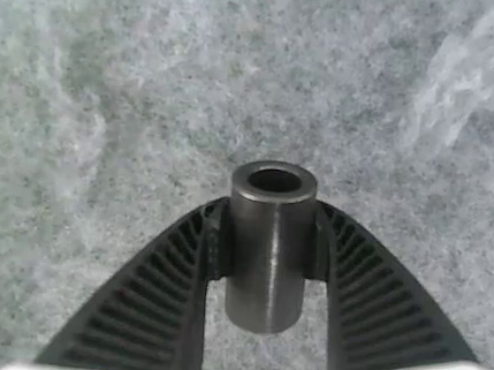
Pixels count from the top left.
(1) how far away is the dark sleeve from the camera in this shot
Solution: Around 0.112 metres.
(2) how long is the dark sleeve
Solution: Around 0.039 metres.
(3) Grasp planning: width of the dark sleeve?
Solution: Around 0.018 metres.
